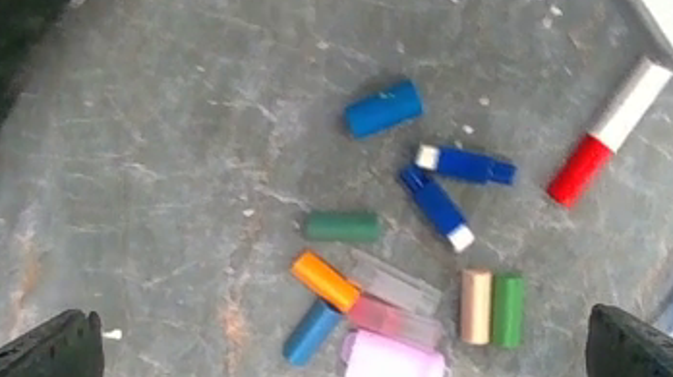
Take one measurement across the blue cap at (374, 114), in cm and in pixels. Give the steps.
Physical size ≈ 3.2 cm
Endpoints: (347, 126), (418, 95)
Size in the image = √((418 - 347)² + (126 - 95)²) = 77 px
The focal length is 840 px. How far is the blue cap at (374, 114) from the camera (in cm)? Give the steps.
Distance from the camera = focal length × physical size / size in the image = 840 × 3.2 / 77 = 34.9 cm
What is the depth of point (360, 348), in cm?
35.2
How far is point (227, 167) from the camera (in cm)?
37.1
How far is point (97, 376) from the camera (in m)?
0.154
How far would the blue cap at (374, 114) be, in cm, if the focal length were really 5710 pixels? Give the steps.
Distance from the camera = focal length × physical size / size in the image = 5710 × 3.2 / 77 = 237.3 cm
